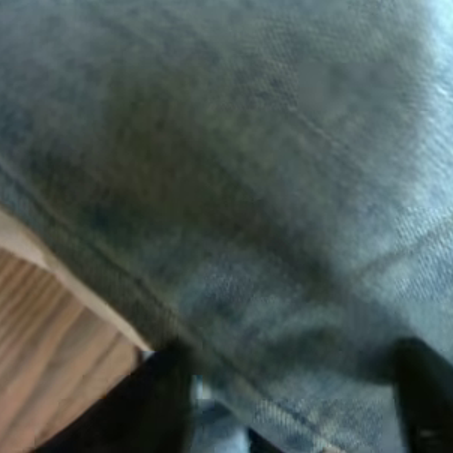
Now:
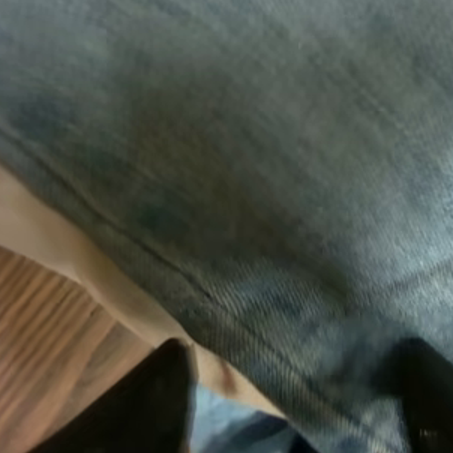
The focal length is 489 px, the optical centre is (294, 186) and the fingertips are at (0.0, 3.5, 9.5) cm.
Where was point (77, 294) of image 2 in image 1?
[46, 280]
